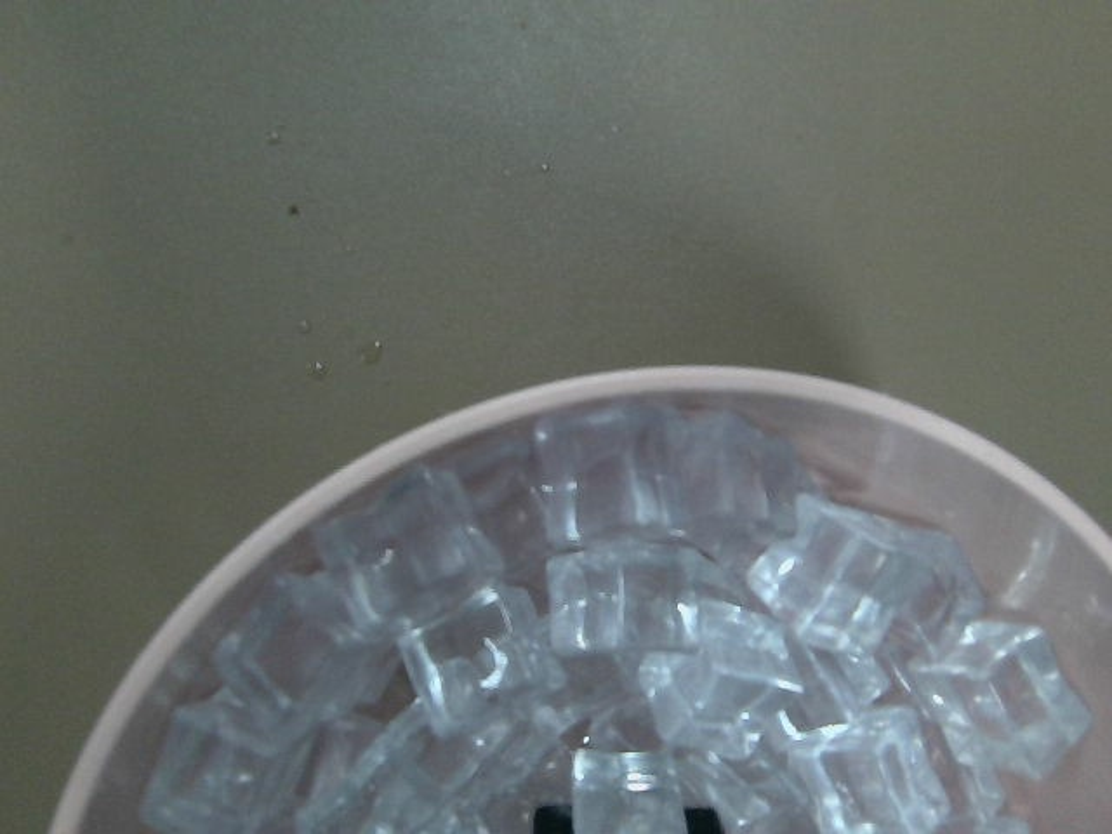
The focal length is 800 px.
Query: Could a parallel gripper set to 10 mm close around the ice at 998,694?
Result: no
